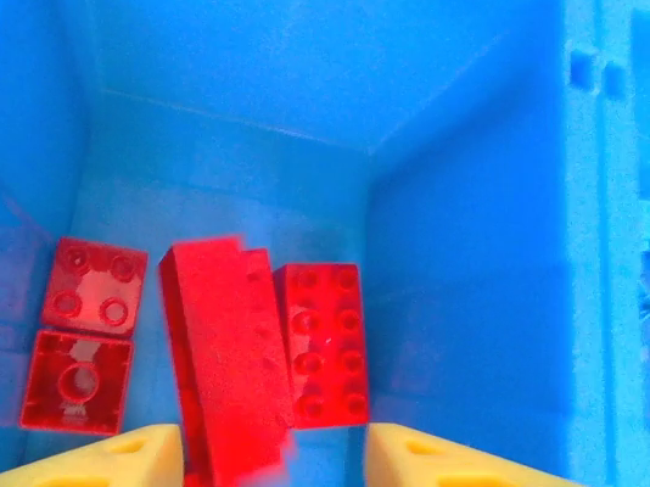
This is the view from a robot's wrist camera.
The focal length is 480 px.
Query: Tell me the sideways distance I'd have to cover to line up with the flat red brick.
Result: About 2.0 centimeters to the right, I think.
Query: What forward advance puts the fingertips level with the flat red brick?
Result: 8.8 centimeters forward.
